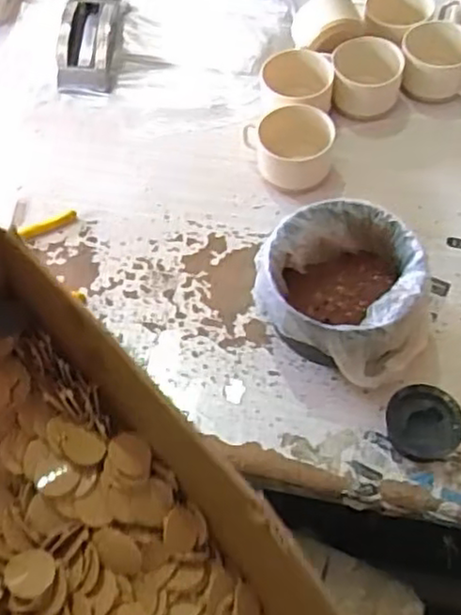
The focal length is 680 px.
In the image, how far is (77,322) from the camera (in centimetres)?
42.1

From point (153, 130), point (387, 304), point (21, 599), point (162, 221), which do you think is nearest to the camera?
point (21, 599)

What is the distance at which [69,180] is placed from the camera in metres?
0.849

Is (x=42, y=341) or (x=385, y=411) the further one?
(x=385, y=411)

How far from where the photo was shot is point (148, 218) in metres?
0.816

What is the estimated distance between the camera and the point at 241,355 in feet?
2.352

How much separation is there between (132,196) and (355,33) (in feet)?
1.164

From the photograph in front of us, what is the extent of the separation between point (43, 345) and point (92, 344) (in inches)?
3.19

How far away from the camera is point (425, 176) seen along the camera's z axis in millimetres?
835

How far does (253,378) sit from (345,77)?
0.413 metres

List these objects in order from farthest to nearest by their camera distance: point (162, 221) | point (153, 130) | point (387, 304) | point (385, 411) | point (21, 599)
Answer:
point (153, 130)
point (162, 221)
point (385, 411)
point (387, 304)
point (21, 599)

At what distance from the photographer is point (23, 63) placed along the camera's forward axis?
0.959 metres

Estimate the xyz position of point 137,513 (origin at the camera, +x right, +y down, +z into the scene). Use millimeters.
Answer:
(-63, 138, 472)

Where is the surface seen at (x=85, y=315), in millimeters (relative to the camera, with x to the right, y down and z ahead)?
(-88, 5, 414)

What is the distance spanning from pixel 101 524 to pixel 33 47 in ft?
2.499

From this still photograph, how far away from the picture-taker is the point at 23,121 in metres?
0.911

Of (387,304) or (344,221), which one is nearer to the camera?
(387,304)

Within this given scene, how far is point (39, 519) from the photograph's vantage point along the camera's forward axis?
1.536 ft

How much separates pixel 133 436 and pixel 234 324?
0.880ft

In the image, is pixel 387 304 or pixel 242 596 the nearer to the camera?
pixel 242 596

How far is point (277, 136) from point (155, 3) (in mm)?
347

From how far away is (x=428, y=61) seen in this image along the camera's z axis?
2.754ft

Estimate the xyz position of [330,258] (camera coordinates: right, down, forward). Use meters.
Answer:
(0.104, -0.052, 0.715)
